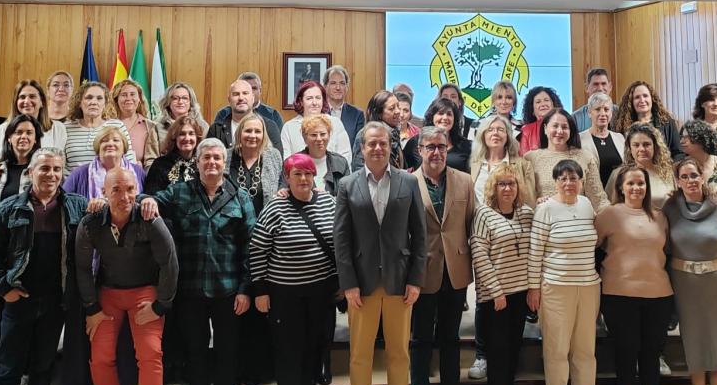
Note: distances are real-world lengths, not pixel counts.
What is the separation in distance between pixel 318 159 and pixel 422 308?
3.24ft

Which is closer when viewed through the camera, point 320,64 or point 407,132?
point 407,132

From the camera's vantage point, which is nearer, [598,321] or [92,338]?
[92,338]

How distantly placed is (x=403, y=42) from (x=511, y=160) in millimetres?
4602

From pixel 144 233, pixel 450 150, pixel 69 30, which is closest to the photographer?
pixel 144 233

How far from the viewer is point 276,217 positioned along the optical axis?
3.31m

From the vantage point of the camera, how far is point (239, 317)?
3.51 m

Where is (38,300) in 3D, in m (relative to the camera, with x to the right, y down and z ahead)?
(-1.53, 0.51, 3.24)

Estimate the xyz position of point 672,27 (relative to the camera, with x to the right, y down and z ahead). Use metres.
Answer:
(3.47, -1.82, 7.06)

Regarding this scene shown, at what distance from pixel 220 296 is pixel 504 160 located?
1657 mm

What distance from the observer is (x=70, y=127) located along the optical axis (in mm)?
3837

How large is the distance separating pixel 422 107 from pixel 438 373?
4.39 m

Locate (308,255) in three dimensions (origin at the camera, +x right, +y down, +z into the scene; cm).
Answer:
(-25, 31, 332)

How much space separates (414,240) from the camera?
3310 mm

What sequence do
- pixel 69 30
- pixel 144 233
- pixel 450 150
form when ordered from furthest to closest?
pixel 69 30
pixel 450 150
pixel 144 233

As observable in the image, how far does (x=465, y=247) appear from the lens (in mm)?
3481

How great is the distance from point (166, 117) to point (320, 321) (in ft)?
5.37

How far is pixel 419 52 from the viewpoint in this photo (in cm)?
788

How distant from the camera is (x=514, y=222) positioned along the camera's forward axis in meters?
3.51

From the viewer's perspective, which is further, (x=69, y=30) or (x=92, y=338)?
(x=69, y=30)

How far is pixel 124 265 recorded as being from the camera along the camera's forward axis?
3.20 meters

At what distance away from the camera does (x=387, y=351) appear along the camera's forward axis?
134 inches

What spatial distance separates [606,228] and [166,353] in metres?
2.51
